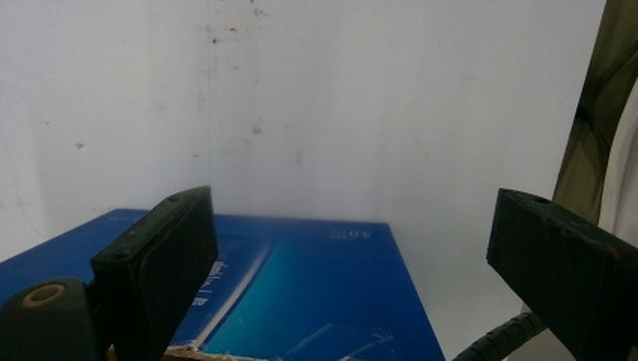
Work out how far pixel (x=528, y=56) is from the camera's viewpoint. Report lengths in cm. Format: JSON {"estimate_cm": 25.3}
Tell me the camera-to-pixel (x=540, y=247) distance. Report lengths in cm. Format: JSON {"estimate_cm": 7.7}
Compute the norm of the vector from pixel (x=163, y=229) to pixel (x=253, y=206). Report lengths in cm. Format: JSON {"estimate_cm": 22.0}
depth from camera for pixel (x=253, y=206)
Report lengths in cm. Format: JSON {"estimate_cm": 28.9}
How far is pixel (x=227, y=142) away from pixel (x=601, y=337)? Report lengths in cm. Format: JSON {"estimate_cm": 25.7}
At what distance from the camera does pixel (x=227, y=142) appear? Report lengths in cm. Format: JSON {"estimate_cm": 27.5}
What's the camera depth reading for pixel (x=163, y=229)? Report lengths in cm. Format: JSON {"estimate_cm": 7.1}
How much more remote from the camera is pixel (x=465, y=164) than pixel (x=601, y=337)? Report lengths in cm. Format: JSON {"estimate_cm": 21.0}
